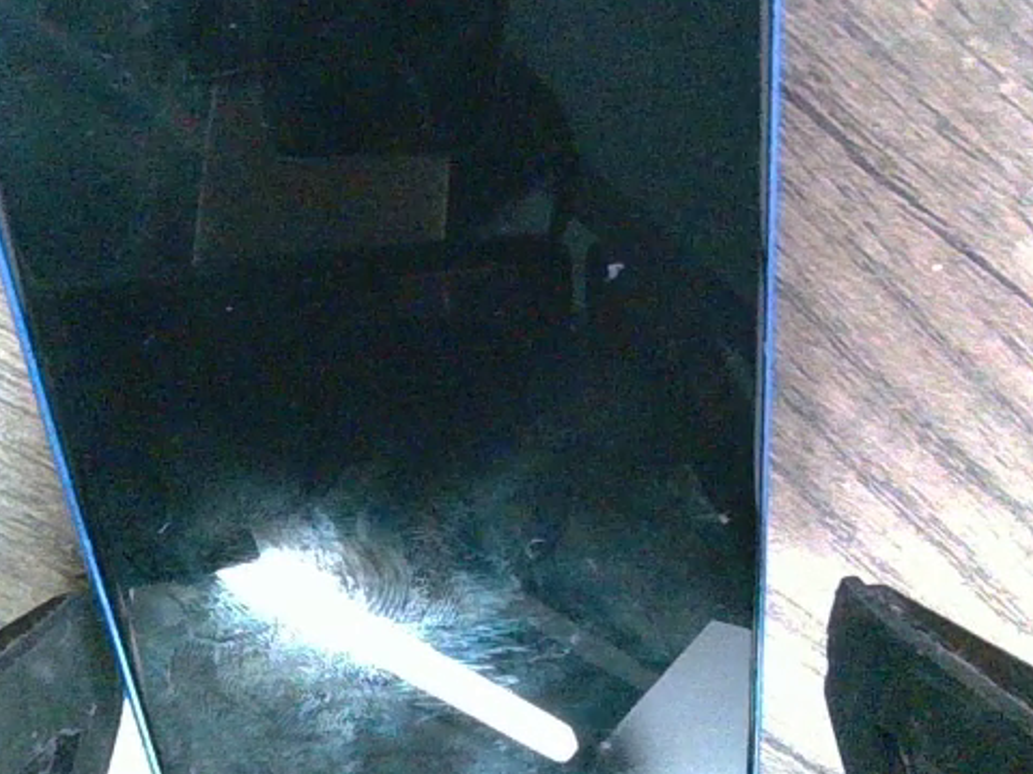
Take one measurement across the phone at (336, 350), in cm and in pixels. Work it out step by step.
True size ≈ 7.6 cm
Opposite edges: (24, 354), (768, 345)
Size in the image = √((768 − 24)² + (354 − 345)²) = 744 px
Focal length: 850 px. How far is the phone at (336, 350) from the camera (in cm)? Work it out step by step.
Distance = focal length × true size ÷ size in the image = 850 × 7.6 ÷ 744 = 8.7 cm
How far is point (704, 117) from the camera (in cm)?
8.2
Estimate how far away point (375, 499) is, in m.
0.090
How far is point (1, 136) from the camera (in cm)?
7.3
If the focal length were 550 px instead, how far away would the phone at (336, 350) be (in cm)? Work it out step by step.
Distance = focal length × true size ÷ size in the image = 550 × 7.6 ÷ 744 = 5.6 cm
